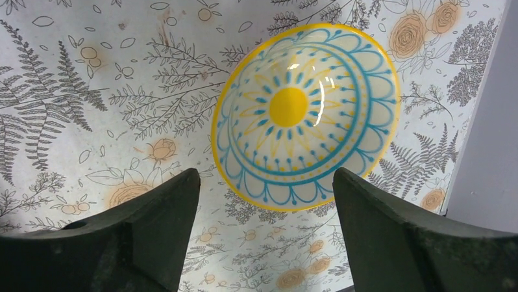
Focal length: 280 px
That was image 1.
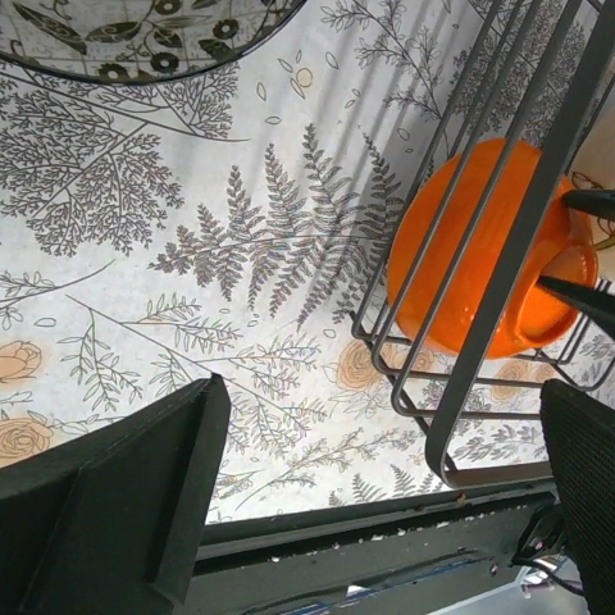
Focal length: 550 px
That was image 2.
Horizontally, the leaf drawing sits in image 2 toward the left.
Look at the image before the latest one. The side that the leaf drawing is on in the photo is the right.
